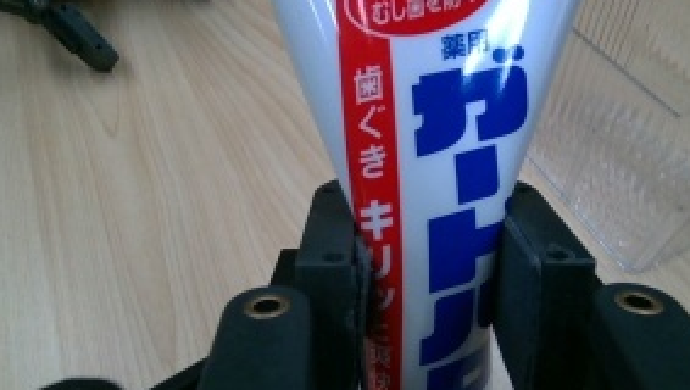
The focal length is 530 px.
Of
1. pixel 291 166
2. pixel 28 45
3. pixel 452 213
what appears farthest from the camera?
pixel 28 45

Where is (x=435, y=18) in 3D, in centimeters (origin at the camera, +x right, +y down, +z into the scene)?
(1.2, -2.4, 7.0)

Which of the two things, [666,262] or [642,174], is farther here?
[666,262]

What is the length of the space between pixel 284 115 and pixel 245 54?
6.5 cm

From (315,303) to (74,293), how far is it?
0.659 ft

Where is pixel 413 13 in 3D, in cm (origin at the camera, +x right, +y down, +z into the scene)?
(0.9, -2.4, 6.9)

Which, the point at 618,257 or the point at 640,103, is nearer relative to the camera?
the point at 640,103

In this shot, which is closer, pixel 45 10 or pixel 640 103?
pixel 640 103

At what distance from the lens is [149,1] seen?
38.4cm

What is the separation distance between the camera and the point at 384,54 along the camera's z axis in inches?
2.80

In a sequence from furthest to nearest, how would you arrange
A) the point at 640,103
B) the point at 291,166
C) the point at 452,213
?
the point at 291,166 > the point at 640,103 > the point at 452,213

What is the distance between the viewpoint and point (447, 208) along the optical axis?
0.082 meters

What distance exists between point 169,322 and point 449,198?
0.181m

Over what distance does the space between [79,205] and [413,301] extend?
0.231 m

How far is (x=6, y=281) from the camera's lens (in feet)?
0.799

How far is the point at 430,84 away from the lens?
7.3 cm

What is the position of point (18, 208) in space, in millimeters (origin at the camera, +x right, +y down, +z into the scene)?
(-159, 6, 269)

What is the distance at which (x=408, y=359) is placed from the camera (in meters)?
0.092

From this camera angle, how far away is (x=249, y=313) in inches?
2.68

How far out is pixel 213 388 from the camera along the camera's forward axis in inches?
2.19

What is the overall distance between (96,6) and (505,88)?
0.384m

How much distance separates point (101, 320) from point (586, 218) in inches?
8.70

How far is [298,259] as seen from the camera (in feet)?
0.248
